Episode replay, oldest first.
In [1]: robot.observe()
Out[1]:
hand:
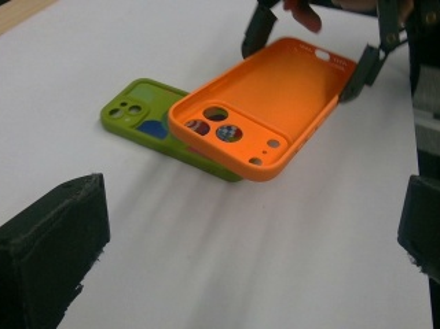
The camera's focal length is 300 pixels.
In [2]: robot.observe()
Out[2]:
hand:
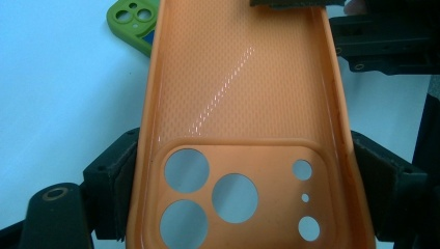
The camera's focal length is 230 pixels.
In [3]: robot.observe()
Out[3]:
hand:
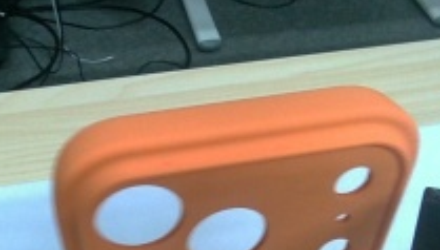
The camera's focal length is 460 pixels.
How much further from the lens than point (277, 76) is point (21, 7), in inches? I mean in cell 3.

Point (21, 7) is 40.3 in farther back.

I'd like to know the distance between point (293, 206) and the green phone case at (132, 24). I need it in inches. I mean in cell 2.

My estimate is 7.5 in.

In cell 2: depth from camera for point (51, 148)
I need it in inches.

Close to 6.5 in.

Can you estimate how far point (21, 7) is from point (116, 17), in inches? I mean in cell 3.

They're about 11.8 in apart.

